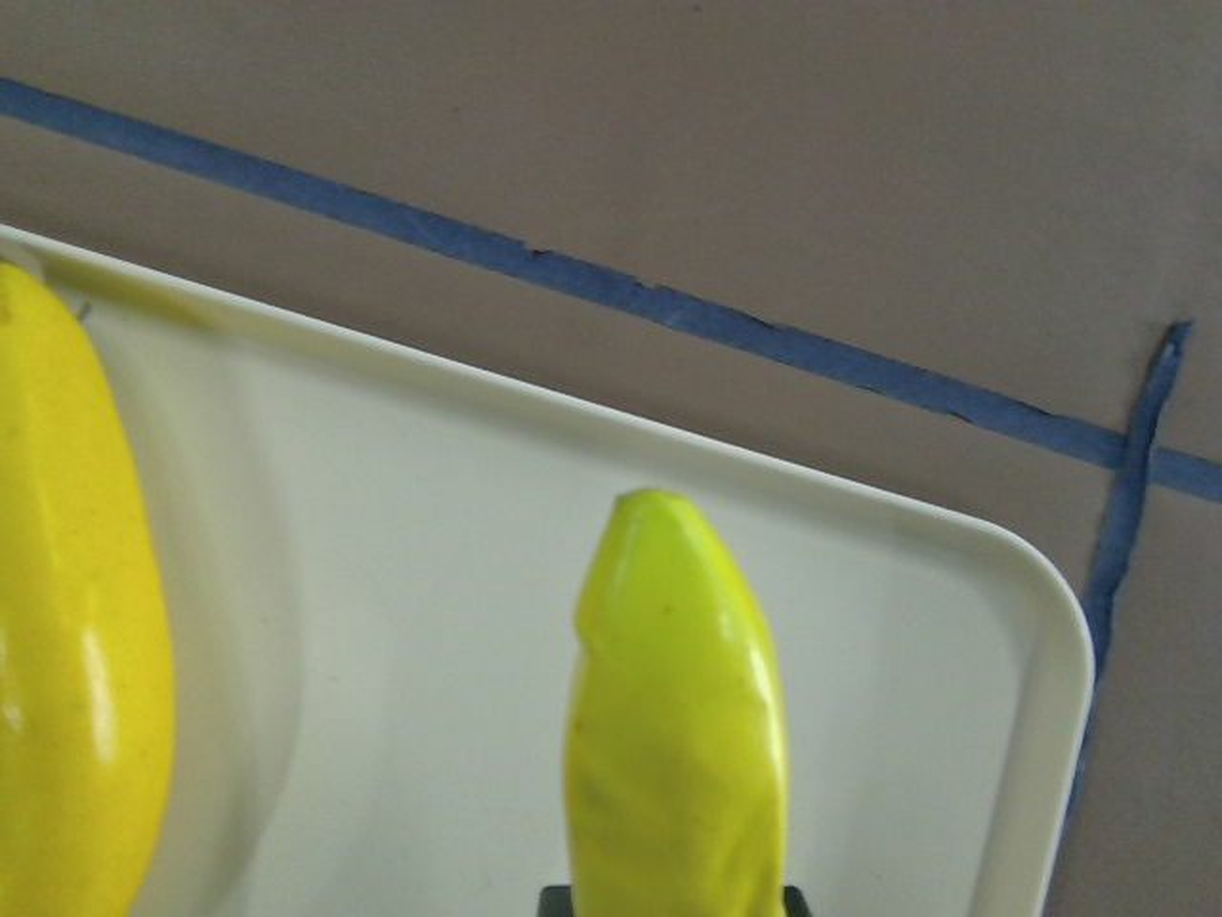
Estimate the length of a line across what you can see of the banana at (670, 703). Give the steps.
Physical size ≈ 3.4 cm
Endpoints: (571, 703), (779, 703)
Size in pixels = 779 - 571 = 208 px
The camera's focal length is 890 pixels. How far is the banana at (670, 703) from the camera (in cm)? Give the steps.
Depth = focal length * physical size / size in pixels = 890 * 3.4 / 208 = 14.5 cm
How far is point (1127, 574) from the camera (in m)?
0.228
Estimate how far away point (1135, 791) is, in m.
0.222
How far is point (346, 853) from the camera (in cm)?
21.8
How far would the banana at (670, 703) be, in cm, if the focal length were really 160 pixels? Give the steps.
Depth = focal length * physical size / size in pixels = 160 * 3.4 / 208 = 2.6 cm
